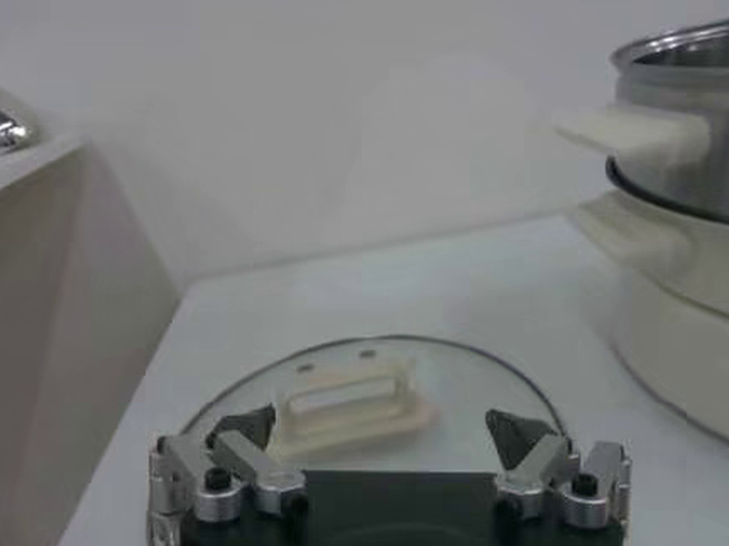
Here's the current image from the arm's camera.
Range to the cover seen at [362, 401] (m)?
The camera is 0.365 m from the cover seen at [362, 401].
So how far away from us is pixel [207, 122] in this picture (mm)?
The camera is 638 mm from pixel [207, 122].
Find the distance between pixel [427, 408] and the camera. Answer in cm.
I'd estimate 36.2 cm.
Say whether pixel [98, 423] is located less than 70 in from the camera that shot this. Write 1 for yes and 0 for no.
1
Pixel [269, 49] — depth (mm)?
Estimated at 609 mm.
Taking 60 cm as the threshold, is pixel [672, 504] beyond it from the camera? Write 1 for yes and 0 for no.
0
